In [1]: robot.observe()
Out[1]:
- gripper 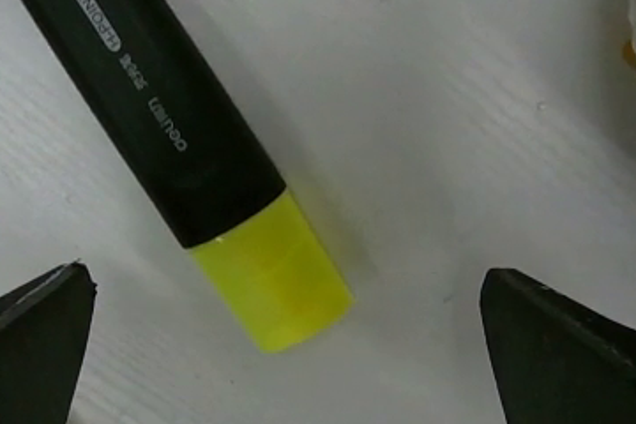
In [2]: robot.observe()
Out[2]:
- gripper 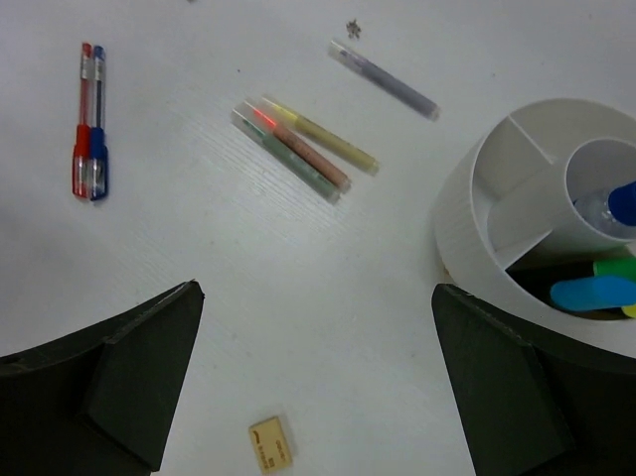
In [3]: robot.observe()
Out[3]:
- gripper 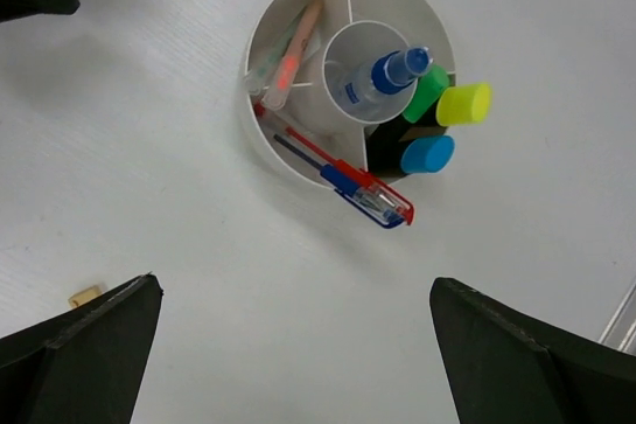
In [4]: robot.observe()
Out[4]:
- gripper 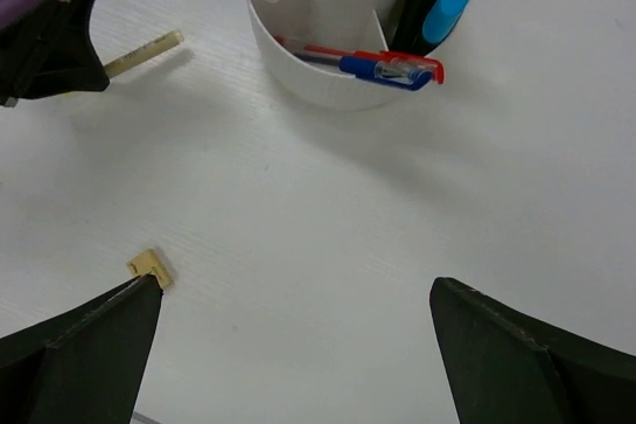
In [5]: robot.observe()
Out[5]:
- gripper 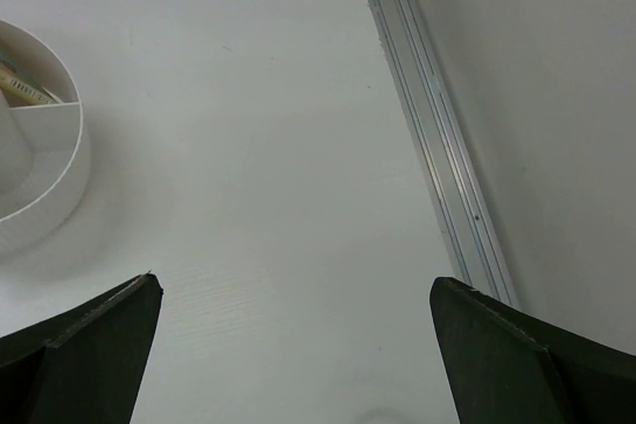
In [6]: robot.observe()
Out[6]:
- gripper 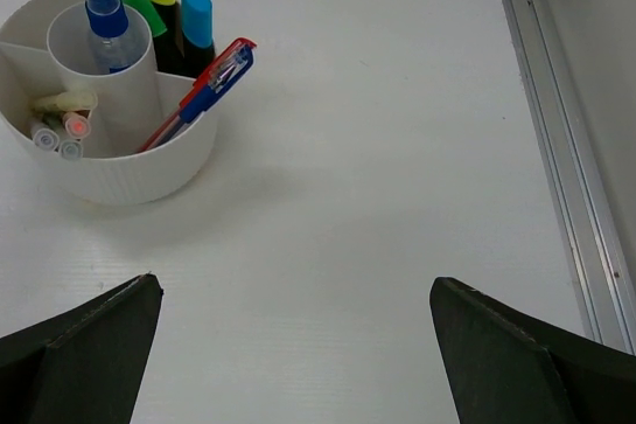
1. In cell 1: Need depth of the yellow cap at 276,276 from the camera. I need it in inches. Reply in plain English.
Approximately 6.0 inches.
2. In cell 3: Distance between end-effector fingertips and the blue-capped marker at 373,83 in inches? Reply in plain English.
Roughly 6.9 inches.
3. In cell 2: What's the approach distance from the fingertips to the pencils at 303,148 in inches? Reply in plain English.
Looks like 7.5 inches.
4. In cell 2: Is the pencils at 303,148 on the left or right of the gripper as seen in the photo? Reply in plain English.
The answer is left.
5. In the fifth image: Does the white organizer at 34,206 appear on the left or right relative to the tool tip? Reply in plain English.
From what I can see, left.
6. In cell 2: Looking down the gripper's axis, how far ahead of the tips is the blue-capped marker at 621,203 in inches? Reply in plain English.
2.7 inches from the fingertips.
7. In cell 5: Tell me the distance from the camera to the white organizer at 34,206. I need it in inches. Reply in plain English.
It's roughly 10.9 inches from the lens.
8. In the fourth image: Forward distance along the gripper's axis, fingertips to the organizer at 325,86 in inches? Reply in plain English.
Approximately 7.4 inches.
